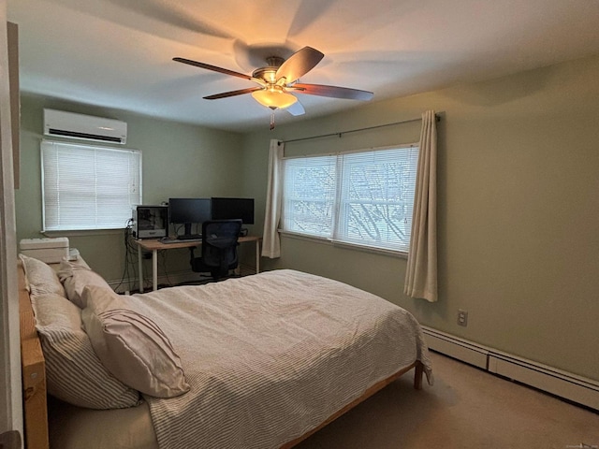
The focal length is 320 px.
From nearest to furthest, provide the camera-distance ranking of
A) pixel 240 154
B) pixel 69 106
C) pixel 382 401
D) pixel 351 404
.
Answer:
pixel 351 404 → pixel 382 401 → pixel 69 106 → pixel 240 154

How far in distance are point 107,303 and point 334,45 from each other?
1936 millimetres

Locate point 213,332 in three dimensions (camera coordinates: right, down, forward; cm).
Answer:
(-46, 59, 175)

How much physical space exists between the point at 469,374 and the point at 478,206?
1356 mm

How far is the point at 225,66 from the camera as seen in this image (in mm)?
2441

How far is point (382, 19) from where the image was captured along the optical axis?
1734 millimetres

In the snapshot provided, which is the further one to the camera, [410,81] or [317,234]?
[317,234]

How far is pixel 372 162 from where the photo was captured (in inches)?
134

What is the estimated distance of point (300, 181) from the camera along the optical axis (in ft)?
13.9

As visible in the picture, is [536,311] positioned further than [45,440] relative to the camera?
Yes

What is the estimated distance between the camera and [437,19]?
5.64 ft

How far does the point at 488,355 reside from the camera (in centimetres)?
260

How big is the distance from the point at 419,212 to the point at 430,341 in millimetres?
1199

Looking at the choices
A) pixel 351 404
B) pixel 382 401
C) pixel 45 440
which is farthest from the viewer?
pixel 382 401

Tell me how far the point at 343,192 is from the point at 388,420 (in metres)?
2.33

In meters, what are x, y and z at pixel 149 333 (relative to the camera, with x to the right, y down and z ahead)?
(-0.61, 0.44, 1.30)

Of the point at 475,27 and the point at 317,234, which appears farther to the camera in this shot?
the point at 317,234

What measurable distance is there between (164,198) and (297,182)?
1.89 m

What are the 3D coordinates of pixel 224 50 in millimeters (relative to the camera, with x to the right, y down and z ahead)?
(-506, -1165, 2162)

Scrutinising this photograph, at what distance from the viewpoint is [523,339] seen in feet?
8.05

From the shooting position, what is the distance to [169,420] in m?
1.16

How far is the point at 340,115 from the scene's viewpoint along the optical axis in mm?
3707

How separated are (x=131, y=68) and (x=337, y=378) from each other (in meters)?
2.65
